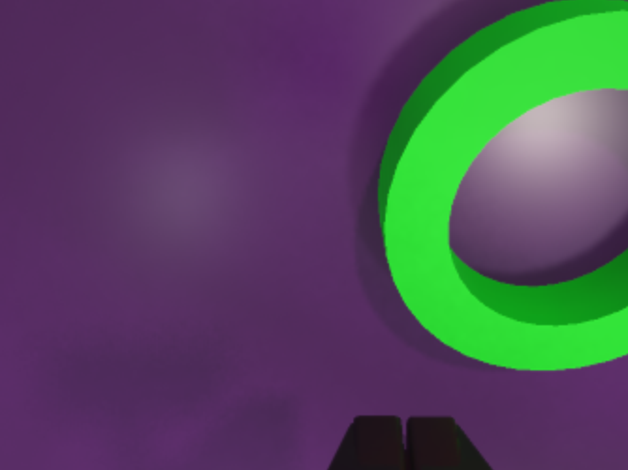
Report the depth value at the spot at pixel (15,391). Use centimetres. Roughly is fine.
24 centimetres
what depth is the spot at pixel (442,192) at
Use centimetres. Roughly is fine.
18 centimetres
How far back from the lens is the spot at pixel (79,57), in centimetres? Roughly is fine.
19 centimetres
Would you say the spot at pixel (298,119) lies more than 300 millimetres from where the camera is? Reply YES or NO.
NO
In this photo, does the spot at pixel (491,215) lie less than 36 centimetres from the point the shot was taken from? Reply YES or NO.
YES
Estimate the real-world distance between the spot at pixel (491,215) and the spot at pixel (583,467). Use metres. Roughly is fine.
0.13 metres
